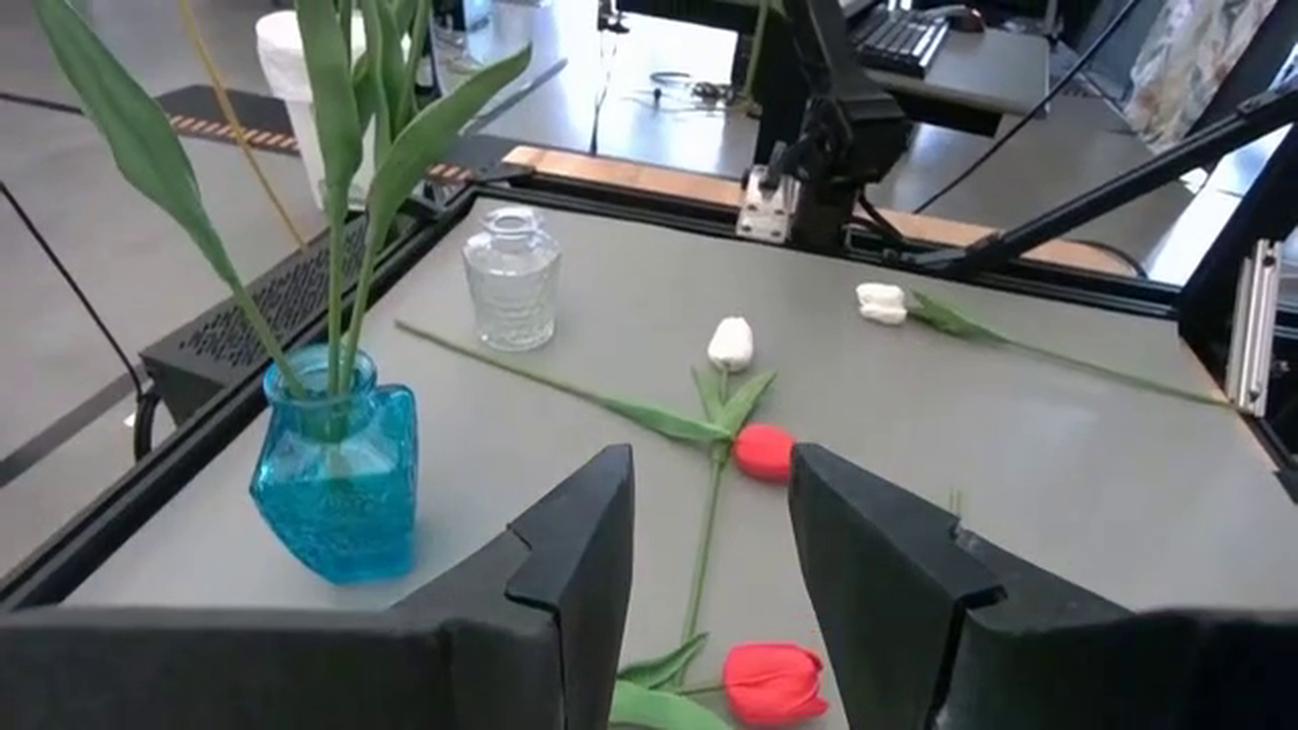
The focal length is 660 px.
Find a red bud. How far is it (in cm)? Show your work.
Position in the image: (773, 670)
Edge pixels: (725, 684), (818, 684)
Apparent size = 818 - 725 = 93 px
Physical size ≈ 4.2 cm
Distance from the camera = focal length · physical size / apparent size = 660 · 4.2 / 93 = 29.8 cm
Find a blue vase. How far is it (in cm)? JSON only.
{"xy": [339, 449], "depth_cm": 29.1}
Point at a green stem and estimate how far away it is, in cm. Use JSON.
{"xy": [1120, 376], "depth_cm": 54.8}
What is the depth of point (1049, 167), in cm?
322.5
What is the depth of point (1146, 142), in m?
3.671
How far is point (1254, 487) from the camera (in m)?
0.461
